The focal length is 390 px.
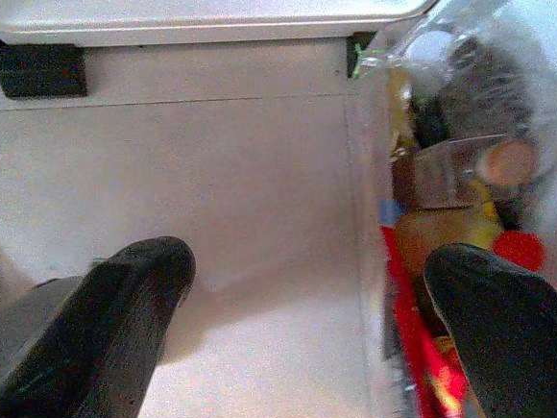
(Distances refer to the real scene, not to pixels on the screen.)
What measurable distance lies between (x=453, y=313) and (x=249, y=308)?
0.582m

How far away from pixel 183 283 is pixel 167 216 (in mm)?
550

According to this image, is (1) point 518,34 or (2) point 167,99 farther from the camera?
(2) point 167,99

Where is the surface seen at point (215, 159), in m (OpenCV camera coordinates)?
(-0.103, -0.080, 0.638)

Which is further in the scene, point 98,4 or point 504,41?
point 98,4

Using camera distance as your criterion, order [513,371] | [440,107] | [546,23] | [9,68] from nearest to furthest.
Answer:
1. [513,371]
2. [546,23]
3. [440,107]
4. [9,68]

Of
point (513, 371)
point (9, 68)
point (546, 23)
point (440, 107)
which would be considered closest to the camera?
point (513, 371)

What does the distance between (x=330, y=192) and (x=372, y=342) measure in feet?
0.889

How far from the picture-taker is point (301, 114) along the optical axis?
2.140 feet

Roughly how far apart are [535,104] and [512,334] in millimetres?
386

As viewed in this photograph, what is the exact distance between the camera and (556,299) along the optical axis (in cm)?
6.9

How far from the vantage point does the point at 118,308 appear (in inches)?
2.62

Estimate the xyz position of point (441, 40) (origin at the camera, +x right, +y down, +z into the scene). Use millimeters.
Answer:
(204, -211, 489)

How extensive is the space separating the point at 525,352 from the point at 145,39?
589mm

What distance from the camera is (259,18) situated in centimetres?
54.3

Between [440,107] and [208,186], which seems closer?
[440,107]

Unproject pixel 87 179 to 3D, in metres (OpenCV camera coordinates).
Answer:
(-0.300, -0.047, 0.611)

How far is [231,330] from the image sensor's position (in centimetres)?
64.4

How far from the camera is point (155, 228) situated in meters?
0.627

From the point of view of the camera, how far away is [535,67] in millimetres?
369

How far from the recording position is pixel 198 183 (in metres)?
0.635

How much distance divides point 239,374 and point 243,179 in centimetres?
32.4

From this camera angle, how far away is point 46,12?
0.509 meters
